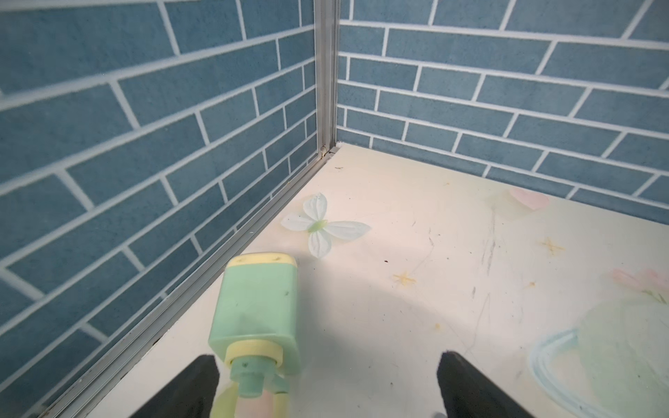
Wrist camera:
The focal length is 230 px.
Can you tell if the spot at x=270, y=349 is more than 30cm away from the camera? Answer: no
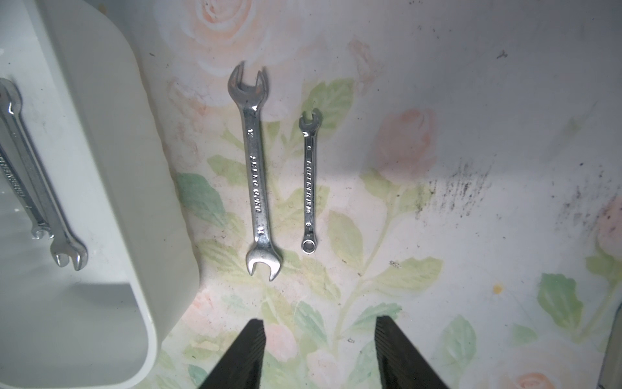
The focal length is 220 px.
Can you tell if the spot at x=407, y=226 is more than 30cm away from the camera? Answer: no
